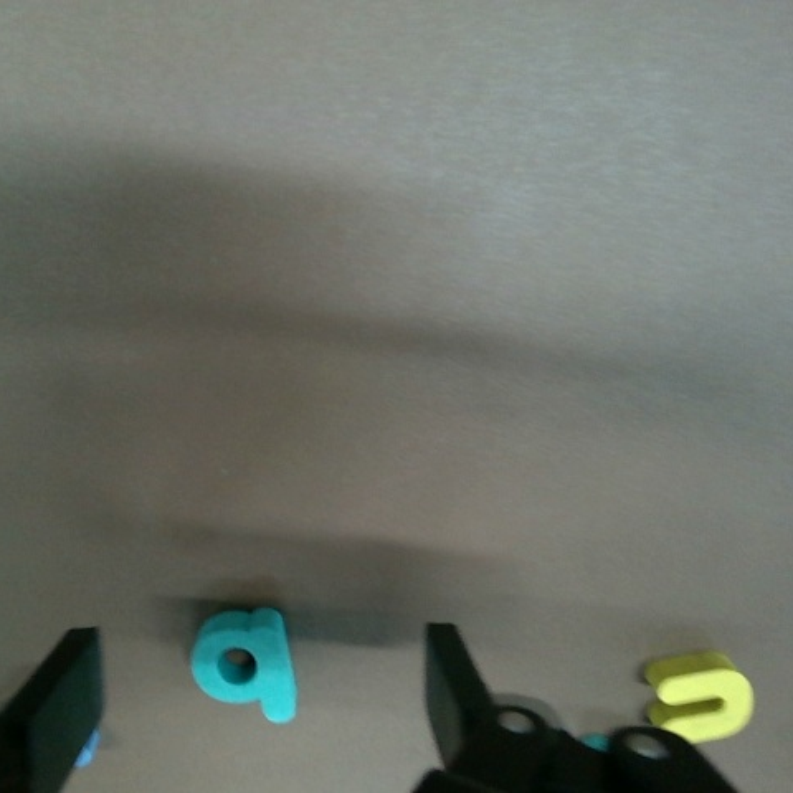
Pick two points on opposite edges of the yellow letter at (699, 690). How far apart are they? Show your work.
Actual span ≈ 2.5 cm
Opposite edges: (696, 651), (703, 741)
Span in pixels = √((703 − 696)² + (741 − 651)²) = 90 px
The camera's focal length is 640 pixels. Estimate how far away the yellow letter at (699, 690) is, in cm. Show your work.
Depth = focal length × actual span ÷ span in pixels = 640 × 2.5 ÷ 90 = 17.8 cm
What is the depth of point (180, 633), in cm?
17.0
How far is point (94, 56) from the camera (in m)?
0.12
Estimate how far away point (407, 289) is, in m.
0.14
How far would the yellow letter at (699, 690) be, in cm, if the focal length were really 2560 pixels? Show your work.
Depth = focal length × actual span ÷ span in pixels = 2560 × 2.5 ÷ 90 = 71.1 cm
